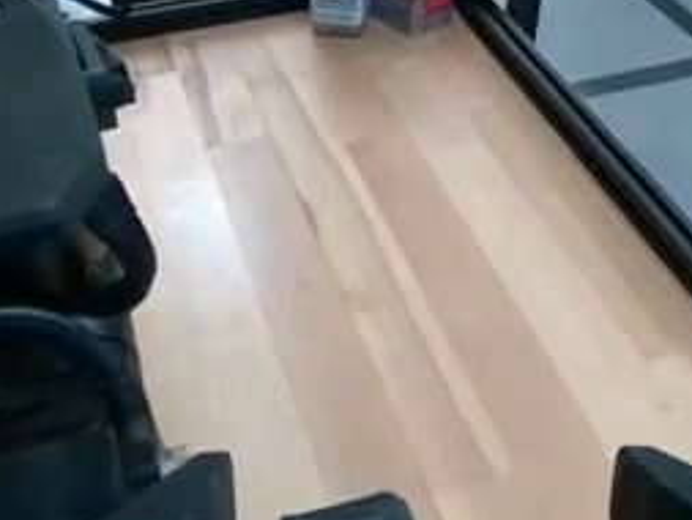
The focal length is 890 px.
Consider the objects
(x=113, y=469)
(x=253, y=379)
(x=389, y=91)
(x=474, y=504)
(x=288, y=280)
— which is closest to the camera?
(x=113, y=469)

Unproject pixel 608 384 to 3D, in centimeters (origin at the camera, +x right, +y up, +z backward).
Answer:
(14.1, -6.7, -47.7)

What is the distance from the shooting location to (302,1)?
30.67 inches

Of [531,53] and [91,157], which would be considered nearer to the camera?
[91,157]

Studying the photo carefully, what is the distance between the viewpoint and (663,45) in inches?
92.55

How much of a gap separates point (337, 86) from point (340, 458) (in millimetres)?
340

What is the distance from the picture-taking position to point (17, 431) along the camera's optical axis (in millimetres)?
179

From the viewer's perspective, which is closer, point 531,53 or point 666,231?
point 666,231

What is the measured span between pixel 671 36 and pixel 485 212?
2027 mm

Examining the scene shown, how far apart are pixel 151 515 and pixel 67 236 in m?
0.11

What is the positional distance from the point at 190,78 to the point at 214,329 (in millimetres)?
272

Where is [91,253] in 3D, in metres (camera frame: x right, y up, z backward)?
(-0.057, 0.001, -0.202)

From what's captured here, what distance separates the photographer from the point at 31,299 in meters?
0.20

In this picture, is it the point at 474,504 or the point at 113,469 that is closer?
the point at 113,469

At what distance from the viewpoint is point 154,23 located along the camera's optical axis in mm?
753

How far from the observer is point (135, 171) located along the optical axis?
0.62 m

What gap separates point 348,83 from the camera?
27.48 inches

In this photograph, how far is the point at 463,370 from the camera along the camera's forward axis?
0.49 metres

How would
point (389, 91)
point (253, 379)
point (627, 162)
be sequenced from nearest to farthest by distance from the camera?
point (253, 379), point (627, 162), point (389, 91)

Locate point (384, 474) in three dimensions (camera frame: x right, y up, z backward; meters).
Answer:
(0.019, -0.107, -0.437)

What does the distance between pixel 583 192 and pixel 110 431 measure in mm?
467

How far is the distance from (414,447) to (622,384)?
0.12 m

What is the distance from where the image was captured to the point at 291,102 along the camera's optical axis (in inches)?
26.79
